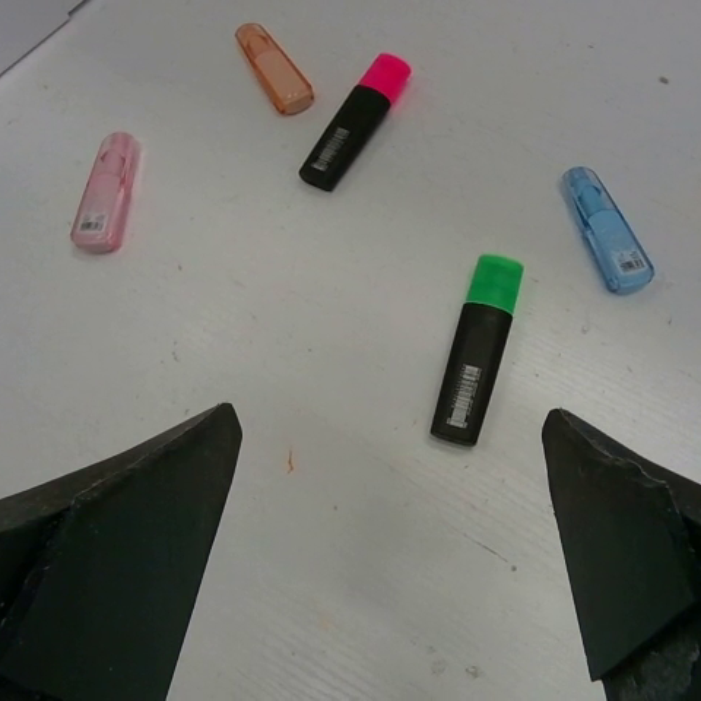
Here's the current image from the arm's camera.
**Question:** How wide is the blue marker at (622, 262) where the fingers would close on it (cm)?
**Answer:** 2.5 centimetres.

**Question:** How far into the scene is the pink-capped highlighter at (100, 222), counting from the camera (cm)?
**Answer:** 33.2 centimetres.

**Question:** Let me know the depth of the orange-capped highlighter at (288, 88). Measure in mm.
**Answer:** 368 millimetres.

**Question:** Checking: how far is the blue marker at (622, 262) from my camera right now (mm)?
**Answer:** 313 millimetres.

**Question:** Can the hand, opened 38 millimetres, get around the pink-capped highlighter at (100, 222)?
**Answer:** Yes.

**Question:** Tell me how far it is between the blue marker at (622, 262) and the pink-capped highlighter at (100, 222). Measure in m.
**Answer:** 0.300 metres.

